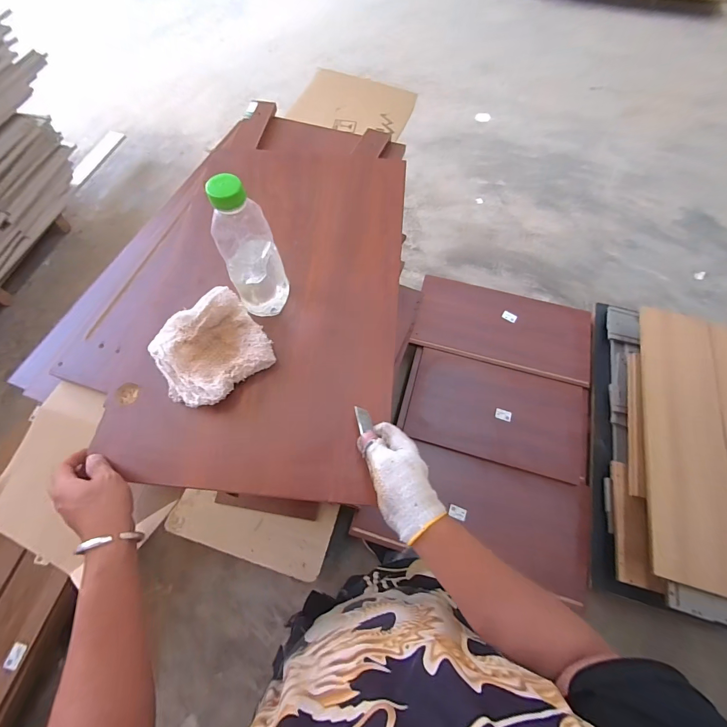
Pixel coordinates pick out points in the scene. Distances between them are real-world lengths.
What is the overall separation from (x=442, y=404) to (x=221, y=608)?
1.110m

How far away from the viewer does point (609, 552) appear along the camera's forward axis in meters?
1.176

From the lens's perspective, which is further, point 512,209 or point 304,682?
point 512,209

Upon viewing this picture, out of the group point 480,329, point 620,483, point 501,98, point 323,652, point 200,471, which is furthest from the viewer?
point 501,98

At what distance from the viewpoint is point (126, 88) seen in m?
2.077

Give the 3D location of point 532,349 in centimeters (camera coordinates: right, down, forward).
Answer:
(74.2, -6.3, 153.6)

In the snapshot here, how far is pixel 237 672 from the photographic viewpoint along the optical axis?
3.844ft

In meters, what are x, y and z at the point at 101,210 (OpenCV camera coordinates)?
(-1.449, -0.847, 1.935)

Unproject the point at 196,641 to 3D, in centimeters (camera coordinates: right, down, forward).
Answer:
(-57.4, 95.6, 120.4)

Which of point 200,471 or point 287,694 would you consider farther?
point 200,471

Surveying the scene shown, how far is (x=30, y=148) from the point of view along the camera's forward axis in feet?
5.245

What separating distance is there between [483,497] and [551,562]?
0.283 metres

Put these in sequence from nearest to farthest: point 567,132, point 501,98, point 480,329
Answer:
point 480,329 → point 567,132 → point 501,98

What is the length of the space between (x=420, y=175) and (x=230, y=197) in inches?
82.07

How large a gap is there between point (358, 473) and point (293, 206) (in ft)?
1.665

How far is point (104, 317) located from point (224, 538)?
0.934 meters

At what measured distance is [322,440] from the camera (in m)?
0.483

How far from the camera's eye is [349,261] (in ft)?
2.038

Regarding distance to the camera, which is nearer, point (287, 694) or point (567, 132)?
point (287, 694)

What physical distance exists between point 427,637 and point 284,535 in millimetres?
1013

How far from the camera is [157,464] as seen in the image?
1.515ft

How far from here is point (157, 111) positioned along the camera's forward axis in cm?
219.8

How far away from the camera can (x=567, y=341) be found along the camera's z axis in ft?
5.069
